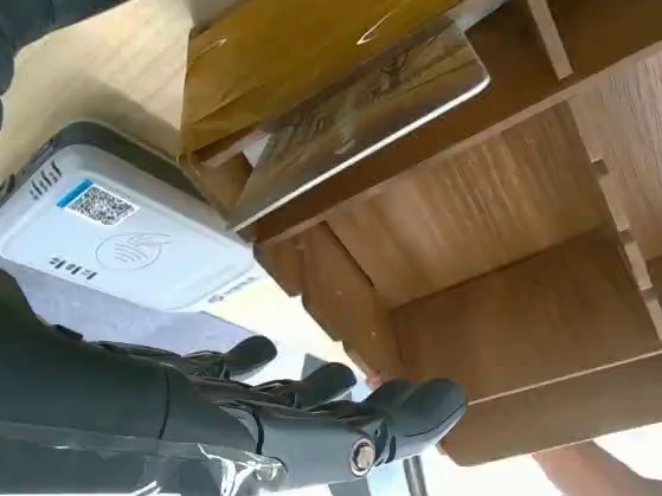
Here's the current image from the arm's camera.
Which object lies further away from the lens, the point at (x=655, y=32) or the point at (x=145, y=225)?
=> point at (x=145, y=225)
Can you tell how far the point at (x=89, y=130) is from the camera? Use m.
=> 0.206
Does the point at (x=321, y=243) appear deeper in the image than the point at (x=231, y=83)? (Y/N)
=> Y.
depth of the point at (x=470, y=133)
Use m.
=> 0.132
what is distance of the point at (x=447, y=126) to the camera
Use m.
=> 0.139
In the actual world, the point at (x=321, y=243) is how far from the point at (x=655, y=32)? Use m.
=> 0.126
